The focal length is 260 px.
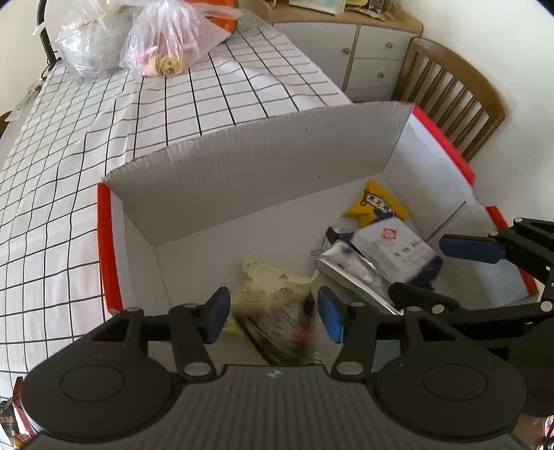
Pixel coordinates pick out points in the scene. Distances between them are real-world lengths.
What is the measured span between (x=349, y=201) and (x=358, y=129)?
8.5 centimetres

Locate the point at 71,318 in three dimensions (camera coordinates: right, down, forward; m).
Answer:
(-0.214, 0.093, 0.199)

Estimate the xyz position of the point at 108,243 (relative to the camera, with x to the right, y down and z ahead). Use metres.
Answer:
(-0.101, 0.007, 0.134)

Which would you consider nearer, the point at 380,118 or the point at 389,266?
the point at 389,266

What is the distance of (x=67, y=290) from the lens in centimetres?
21.3

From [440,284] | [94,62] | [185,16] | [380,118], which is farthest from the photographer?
[94,62]

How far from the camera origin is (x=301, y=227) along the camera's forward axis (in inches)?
10.17

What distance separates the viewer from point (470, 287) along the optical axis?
0.196 meters

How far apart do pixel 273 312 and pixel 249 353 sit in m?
0.051

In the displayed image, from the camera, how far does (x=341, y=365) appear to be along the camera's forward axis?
2.37 inches

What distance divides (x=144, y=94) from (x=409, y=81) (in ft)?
2.996

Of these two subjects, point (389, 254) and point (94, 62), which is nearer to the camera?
point (389, 254)

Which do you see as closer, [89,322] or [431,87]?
[89,322]

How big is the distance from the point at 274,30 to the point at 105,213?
23.93 inches

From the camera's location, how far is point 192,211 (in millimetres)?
221

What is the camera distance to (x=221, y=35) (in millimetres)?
359

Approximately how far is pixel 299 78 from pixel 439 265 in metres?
0.371

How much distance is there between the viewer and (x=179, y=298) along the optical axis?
0.724ft

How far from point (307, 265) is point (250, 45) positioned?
1.625ft

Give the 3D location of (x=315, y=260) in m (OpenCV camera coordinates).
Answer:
(0.039, 0.028, 0.243)

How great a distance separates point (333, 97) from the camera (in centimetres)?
36.6

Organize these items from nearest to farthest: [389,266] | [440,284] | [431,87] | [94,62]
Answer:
[389,266]
[440,284]
[94,62]
[431,87]

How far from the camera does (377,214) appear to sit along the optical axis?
238 mm
